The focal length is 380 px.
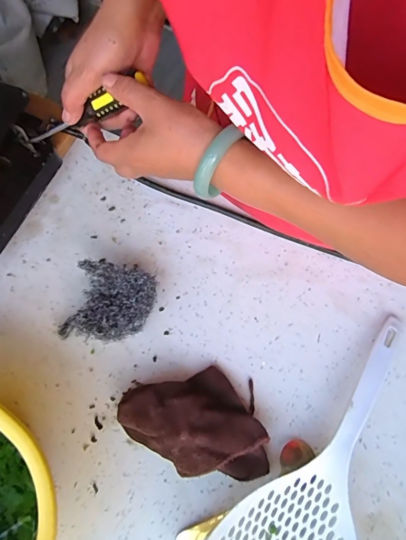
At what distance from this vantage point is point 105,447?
0.387 metres

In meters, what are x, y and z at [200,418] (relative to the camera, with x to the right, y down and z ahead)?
(-0.002, 0.142, 0.358)

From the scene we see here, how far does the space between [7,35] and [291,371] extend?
1.587m

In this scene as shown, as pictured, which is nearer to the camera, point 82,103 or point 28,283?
point 82,103

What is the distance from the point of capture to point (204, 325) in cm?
42.8

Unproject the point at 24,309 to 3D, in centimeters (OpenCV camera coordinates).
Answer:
(-21.0, 4.6, 44.2)

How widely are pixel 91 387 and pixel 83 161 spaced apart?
0.960 feet

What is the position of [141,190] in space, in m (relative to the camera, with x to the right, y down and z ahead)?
(-0.080, -0.103, 0.486)

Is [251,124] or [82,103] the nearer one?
[251,124]

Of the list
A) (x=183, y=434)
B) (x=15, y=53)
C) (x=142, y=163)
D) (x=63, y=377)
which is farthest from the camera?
(x=15, y=53)

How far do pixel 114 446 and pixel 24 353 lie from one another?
14.5 centimetres

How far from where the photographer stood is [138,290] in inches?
16.03

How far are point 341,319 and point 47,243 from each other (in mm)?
365

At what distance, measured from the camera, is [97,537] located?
36.6 centimetres

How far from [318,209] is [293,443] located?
25.5 cm

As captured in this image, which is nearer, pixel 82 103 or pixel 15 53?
pixel 82 103

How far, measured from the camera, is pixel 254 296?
0.437 meters

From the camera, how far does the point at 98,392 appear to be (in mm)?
406

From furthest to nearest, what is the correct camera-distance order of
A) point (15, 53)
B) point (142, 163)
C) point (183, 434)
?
point (15, 53) > point (183, 434) > point (142, 163)

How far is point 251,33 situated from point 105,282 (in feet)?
0.967

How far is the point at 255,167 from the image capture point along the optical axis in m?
0.275

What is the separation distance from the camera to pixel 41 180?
1.452 ft

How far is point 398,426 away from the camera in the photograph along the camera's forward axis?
39.8 centimetres
